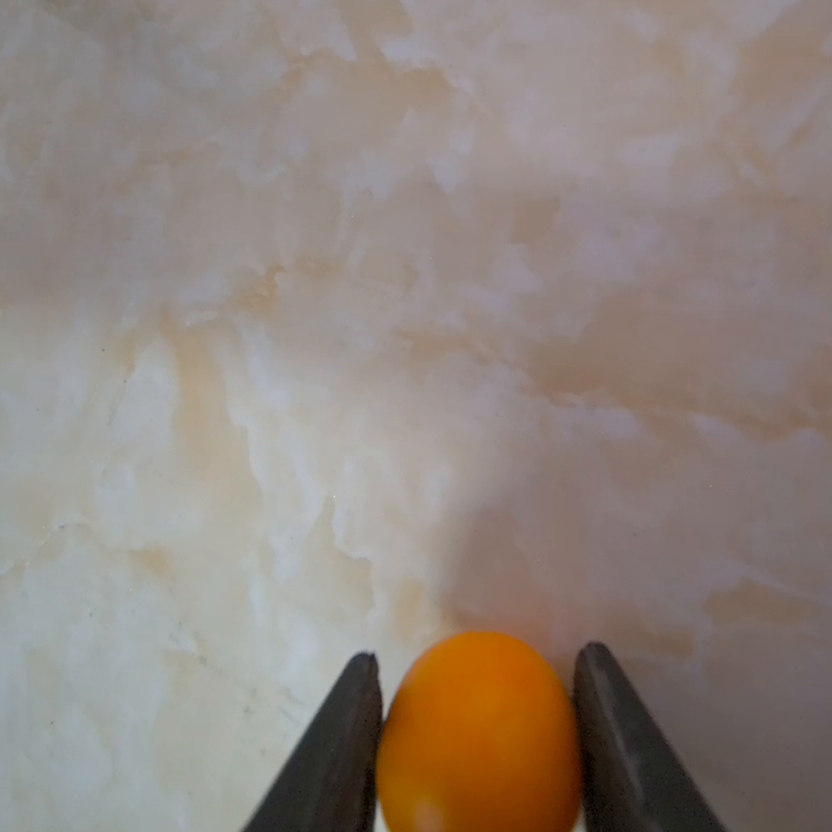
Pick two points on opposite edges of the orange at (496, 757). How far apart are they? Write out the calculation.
Actual size ≈ 2.9 cm
Opposite edges: (378, 757), (578, 757)
Apparent size = 578 - 378 = 200 px
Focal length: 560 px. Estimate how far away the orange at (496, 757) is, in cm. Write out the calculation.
Depth = focal length × actual size / apparent size = 560 × 2.9 / 200 = 8.1 cm
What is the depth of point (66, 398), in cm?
17.8
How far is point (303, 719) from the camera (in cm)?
12.2
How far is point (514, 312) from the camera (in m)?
0.115
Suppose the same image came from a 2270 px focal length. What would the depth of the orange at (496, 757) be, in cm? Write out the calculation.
Depth = focal length × actual size / apparent size = 2270 × 2.9 / 200 = 32.9 cm
